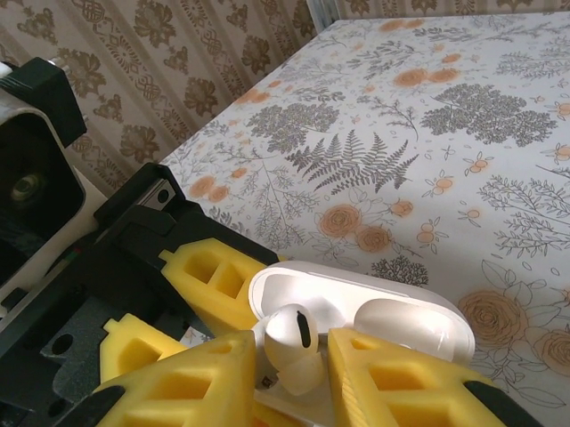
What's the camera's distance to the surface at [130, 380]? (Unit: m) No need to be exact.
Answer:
0.07 m
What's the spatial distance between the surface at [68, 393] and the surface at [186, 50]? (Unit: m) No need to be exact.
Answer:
0.62 m
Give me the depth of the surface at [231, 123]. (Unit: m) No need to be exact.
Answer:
0.56 m
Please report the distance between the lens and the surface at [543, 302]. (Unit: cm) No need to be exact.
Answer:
22 cm
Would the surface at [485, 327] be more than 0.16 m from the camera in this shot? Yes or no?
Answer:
yes
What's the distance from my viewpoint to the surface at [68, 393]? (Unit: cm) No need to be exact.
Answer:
9 cm
